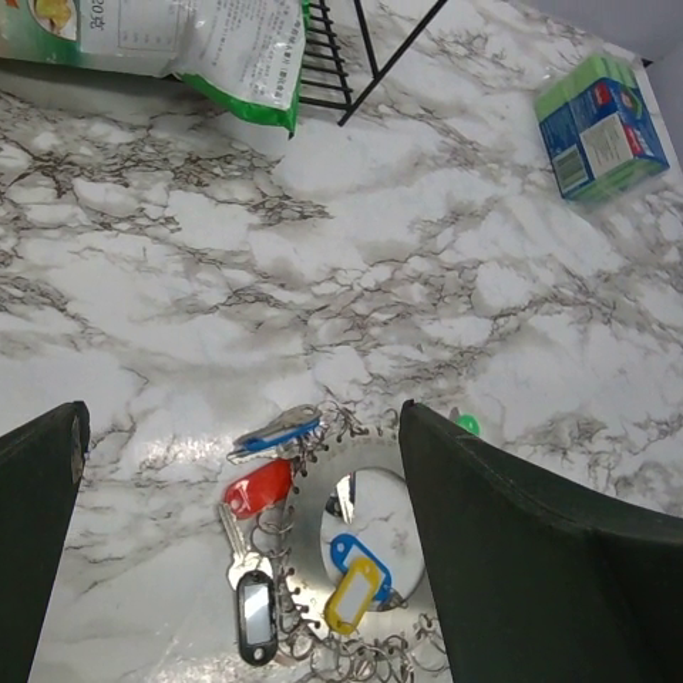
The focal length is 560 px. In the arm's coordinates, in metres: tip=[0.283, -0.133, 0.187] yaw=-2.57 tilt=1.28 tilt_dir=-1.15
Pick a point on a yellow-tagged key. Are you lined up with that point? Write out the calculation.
Yellow-tagged key: pixel (349, 604)
Where the gripper would land if it went straight down: (111, 491)
Gap right in the picture ~ 0.144 m
Gap up in the picture ~ -0.058 m
Picture right, in the arm's axes = (cos(yaw), sin(yaw)) = (cos(-2.57), sin(-2.57)) = (-0.841, -0.541)
Picture up, in the arm's axes = (-sin(yaw), cos(yaw)) = (0.541, -0.841)
Move = gap right * picture right + gap up * picture up = 0.144 * (-0.841, -0.541) + (-0.058) * (0.541, -0.841) = (-0.152, -0.029) m
Target = tip + move = (0.283, -0.133) + (-0.152, -0.029) = (0.131, -0.162) m
Distance to move = sqrt((-0.152)**2 + (-0.029)**2) = 0.155 m
Lined up (within 0.02 m)? 0.155 >= 0.02, so no
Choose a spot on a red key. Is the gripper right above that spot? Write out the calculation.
Red key: pixel (263, 487)
Where the gripper would land if it went straight down: (111, 491)
Gap right in the picture ~ 0.088 m
Gap up in the picture ~ 0.007 m
Picture right, in the arm's axes = (cos(yaw), sin(yaw)) = (cos(-2.57), sin(-2.57)) = (-0.841, -0.541)
Picture up, in the arm's axes = (-sin(yaw), cos(yaw)) = (0.541, -0.841)
Move = gap right * picture right + gap up * picture up = 0.088 * (-0.841, -0.541) + 0.007 * (0.541, -0.841) = (-0.070, -0.053) m
Target = tip + move = (0.283, -0.133) + (-0.070, -0.053) = (0.213, -0.186) m
Distance to move = sqrt((-0.070)**2 + (-0.053)**2) = 0.088 m
Lined up (within 0.02 m)? 0.088 >= 0.02, so no
